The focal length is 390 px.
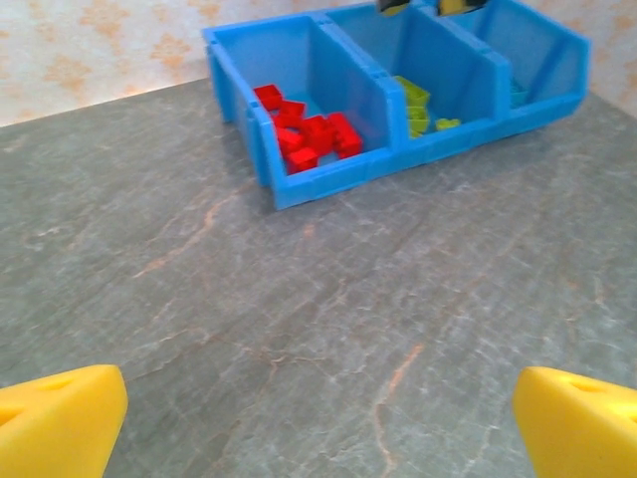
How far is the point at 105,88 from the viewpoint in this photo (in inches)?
22.49

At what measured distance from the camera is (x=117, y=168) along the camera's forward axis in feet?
1.582

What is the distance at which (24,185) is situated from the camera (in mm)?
458

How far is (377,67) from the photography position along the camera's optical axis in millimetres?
439

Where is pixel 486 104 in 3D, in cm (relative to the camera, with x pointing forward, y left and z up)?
(48.6, -21.6, 17.0)

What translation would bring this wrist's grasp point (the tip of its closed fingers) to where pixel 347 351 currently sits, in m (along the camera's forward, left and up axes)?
(0.262, -0.030, -0.066)

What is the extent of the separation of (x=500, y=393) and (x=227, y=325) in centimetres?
25.0

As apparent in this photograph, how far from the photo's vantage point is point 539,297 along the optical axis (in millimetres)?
399

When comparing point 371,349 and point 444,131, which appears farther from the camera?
point 444,131

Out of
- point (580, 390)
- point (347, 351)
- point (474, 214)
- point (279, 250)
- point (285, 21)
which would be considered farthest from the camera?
point (285, 21)

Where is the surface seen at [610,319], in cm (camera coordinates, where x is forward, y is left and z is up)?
(38.7, -29.7, -7.9)

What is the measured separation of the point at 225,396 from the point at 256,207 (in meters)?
0.211

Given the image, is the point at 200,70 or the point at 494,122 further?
the point at 200,70

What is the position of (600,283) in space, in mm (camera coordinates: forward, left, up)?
(413, -306, -46)

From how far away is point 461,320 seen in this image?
379mm

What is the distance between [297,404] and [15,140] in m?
0.493

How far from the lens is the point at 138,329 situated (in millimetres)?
359

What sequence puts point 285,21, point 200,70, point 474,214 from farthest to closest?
point 200,70 > point 285,21 > point 474,214

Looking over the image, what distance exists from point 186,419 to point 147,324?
0.318 ft

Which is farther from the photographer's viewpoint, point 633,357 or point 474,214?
point 474,214

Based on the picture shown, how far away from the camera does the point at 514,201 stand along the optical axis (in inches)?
18.90

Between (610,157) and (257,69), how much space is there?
0.505 m

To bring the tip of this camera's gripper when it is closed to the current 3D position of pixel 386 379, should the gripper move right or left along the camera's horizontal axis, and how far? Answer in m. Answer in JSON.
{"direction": "right", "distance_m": 0.063}

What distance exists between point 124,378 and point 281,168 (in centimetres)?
23.7

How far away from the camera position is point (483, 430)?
0.319m

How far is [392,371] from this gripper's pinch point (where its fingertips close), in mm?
274

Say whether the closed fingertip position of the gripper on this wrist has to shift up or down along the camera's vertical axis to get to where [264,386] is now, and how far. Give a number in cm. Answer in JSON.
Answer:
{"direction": "down", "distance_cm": 9.0}
